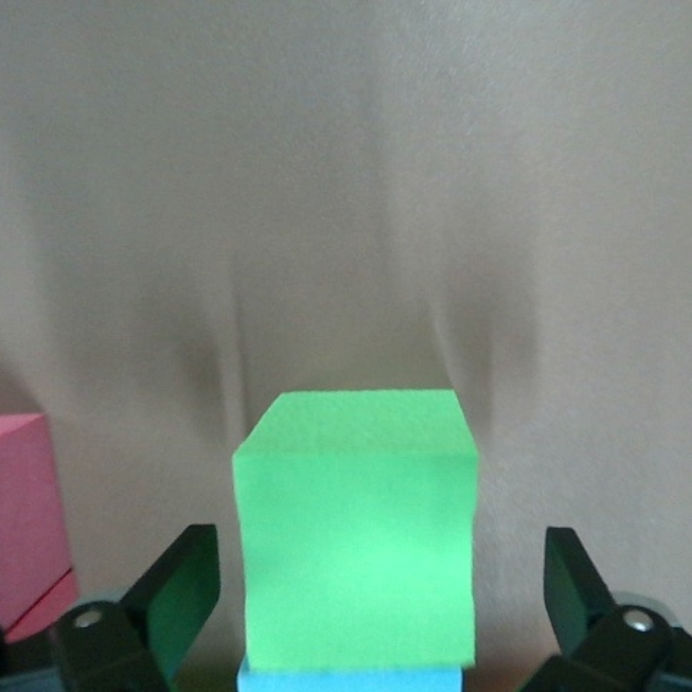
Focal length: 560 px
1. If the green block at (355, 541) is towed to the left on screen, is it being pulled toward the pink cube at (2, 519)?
Yes.
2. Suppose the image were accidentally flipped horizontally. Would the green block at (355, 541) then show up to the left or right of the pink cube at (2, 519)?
Left.
